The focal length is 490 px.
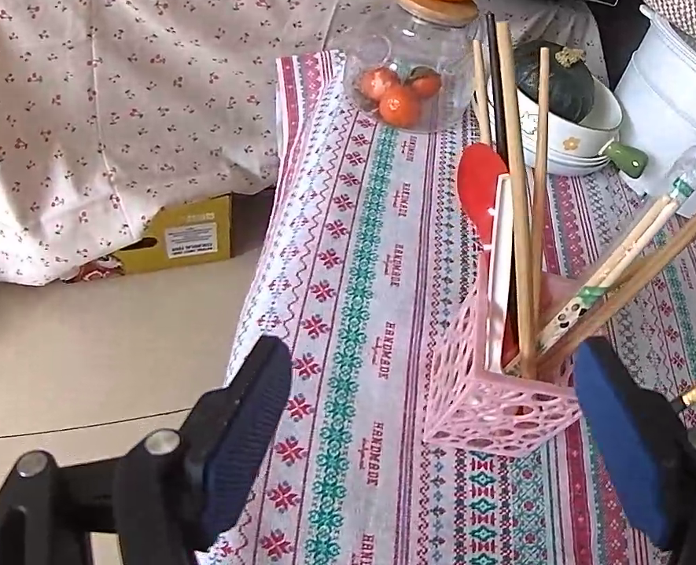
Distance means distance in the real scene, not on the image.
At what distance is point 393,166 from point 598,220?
215mm

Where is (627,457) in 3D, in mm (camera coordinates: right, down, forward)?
(50, 35, 75)

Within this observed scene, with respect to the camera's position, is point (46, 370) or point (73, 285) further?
point (73, 285)

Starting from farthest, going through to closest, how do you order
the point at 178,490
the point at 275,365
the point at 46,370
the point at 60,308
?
the point at 60,308
the point at 46,370
the point at 275,365
the point at 178,490

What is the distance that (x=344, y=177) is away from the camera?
0.398 meters

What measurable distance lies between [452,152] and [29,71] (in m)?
0.479

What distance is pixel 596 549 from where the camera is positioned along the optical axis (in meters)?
0.246

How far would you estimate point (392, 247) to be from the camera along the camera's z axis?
1.199 ft

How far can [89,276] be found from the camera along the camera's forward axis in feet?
2.073

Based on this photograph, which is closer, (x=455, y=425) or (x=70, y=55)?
(x=455, y=425)

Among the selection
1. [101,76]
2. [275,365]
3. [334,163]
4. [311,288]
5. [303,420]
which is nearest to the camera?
[275,365]

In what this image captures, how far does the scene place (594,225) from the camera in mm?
428

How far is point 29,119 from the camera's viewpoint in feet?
1.472

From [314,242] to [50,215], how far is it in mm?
361

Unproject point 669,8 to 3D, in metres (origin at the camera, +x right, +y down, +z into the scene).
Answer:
(0.342, -0.294, 0.376)

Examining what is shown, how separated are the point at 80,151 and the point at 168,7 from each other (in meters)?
0.200

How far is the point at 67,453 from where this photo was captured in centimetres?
50.3

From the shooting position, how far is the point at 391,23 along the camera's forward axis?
0.398 metres

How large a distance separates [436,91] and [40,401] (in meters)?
0.625

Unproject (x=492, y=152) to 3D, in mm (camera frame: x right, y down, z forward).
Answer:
(66, -59, 209)

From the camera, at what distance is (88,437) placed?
52.2 centimetres

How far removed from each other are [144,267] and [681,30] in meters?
0.760

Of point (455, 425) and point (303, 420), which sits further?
point (303, 420)
